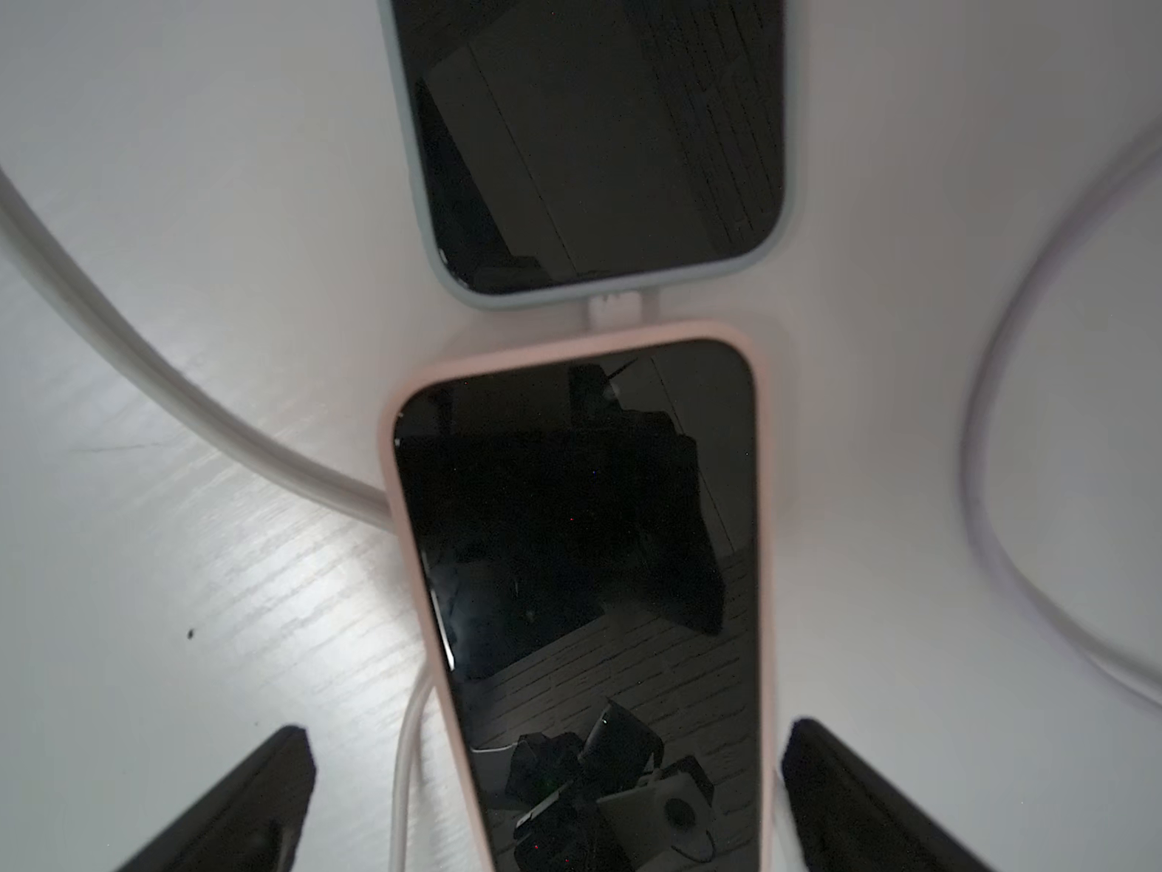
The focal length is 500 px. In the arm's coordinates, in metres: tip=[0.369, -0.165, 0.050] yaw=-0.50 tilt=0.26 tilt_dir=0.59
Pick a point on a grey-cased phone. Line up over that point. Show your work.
Grey-cased phone: pixel (600, 146)
Where the gripper would land: (543, 658)
Offset right in the image ~ 0.012 m
Offset up in the image ~ 0.102 m
Image right, in the arm's axes = (cos(yaw), sin(yaw)) = (cos(-0.50), sin(-0.50)) = (0.878, -0.479)
Image up, in the arm's axes = (-sin(yaw), cos(yaw)) = (0.479, 0.878)
Move = offset right * image right + offset up * image up = 0.012 * (0.878, -0.479) + 0.102 * (0.479, 0.878) = (0.059, 0.084) m
New position = tip + move = (0.369, -0.165) + (0.059, 0.084) = (0.428, -0.081) m
Length of the move = sqrt(0.059**2 + 0.084**2) = 0.103 m
Lined up before moving (within 0.02 m)? 0.103 >= 0.02, so no
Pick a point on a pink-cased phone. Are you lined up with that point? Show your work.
Pink-cased phone: pixel (576, 553)
Where the gripper would land: (543, 658)
Offset right in the image ~ 0.008 m
Offset up in the image ~ 0.025 m
Image right, in the arm's axes = (cos(yaw), sin(yaw)) = (cos(-0.50), sin(-0.50)) = (0.878, -0.479)
Image up, in the arm's axes = (-sin(yaw), cos(yaw)) = (0.479, 0.878)
Move = offset right * image right + offset up * image up = 0.008 * (0.878, -0.479) + 0.025 * (0.479, 0.878) = (0.019, 0.018) m
New position = tip + move = (0.369, -0.165) + (0.019, 0.018) = (0.388, -0.147) m
Length of the move = sqrt(0.019**2 + 0.018**2) = 0.026 m
Lined up (within 0.02 m)? 0.026 >= 0.02, so no
